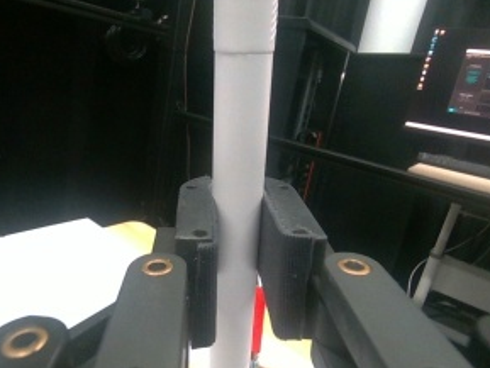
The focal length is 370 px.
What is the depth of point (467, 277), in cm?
135.8
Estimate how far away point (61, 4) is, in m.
1.042
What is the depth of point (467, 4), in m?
1.591
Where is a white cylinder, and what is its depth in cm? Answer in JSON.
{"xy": [397, 0], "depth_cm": 171.7}
